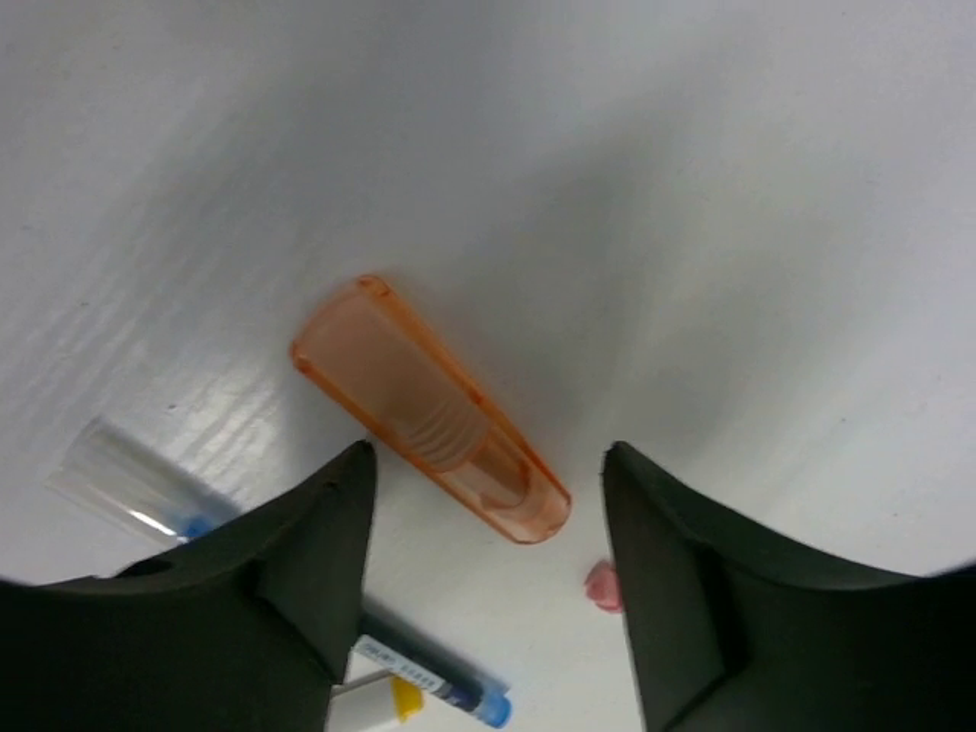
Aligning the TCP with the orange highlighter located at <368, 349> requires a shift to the left.
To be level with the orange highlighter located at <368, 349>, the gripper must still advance 1.0 cm.
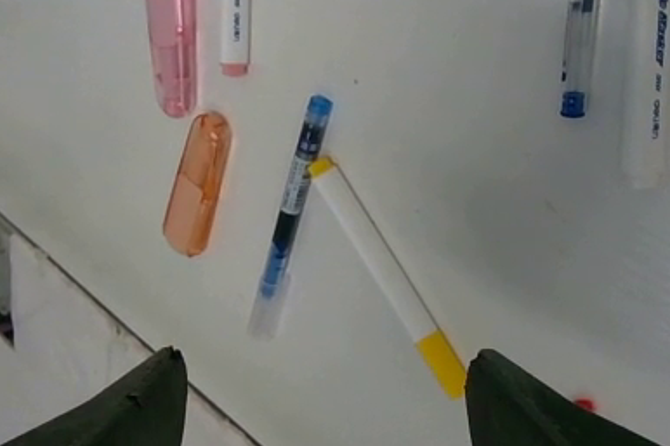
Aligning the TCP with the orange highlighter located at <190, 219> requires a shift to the left.
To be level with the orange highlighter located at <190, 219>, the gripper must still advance 17.8 cm.
